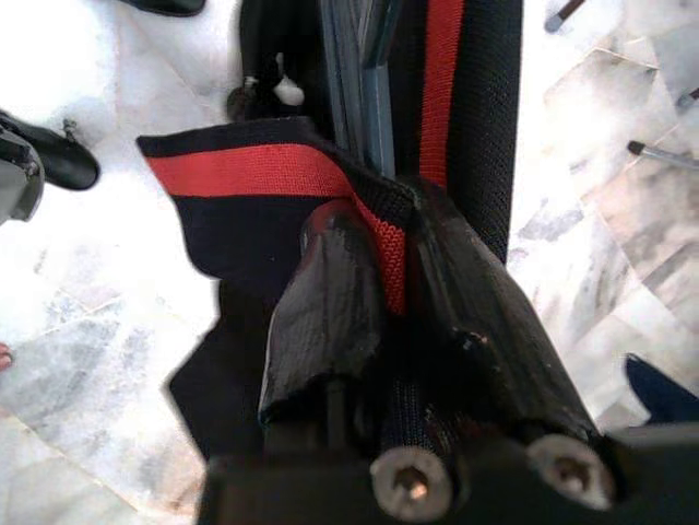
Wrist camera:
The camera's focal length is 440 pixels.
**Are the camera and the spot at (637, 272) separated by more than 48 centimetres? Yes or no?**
yes

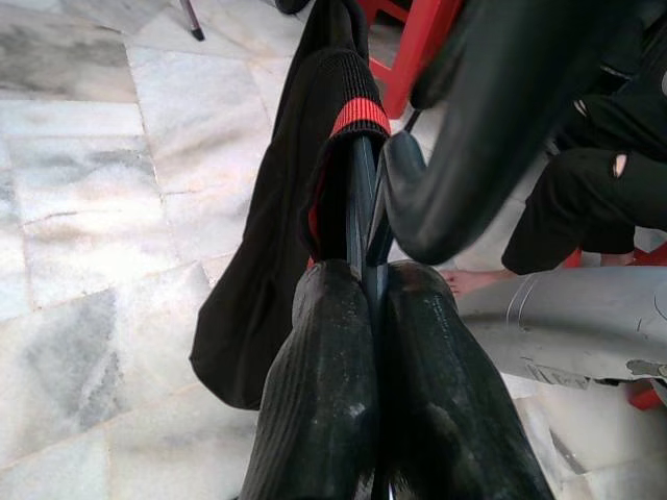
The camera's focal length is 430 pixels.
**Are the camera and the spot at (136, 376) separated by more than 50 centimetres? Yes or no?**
yes

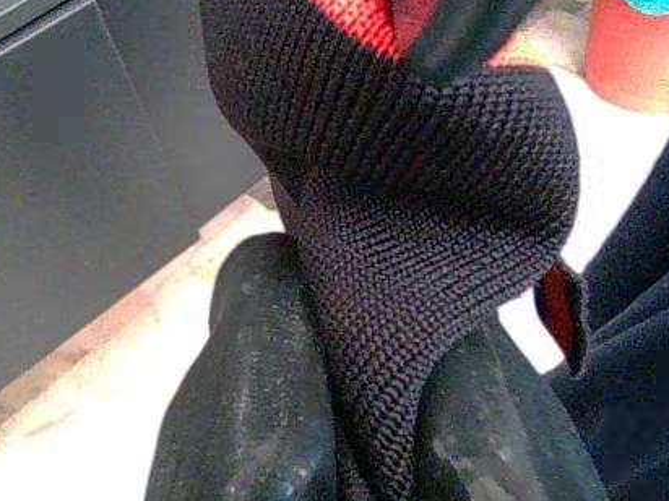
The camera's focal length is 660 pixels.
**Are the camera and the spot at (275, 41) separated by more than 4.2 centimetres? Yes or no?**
yes

